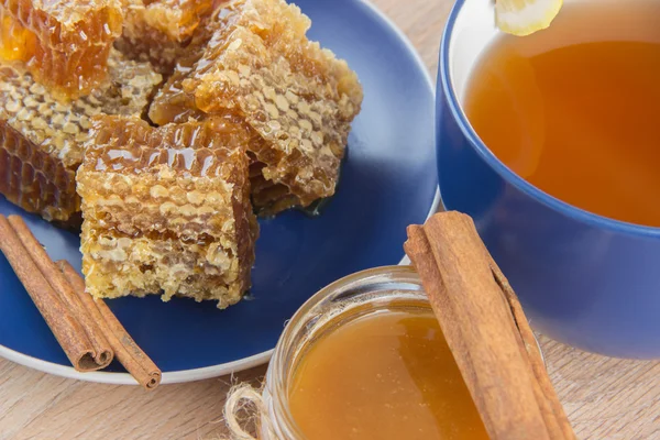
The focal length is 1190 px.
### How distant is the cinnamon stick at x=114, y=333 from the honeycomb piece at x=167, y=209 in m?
0.040

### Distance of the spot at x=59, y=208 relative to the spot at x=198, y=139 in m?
0.059

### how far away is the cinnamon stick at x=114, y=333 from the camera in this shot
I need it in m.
0.350

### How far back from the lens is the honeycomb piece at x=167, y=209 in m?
0.348

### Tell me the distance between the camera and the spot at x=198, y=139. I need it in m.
0.350

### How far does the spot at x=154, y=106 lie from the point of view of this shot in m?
0.372

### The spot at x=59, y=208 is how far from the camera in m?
0.378

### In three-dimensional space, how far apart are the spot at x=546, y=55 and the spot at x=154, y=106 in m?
0.121

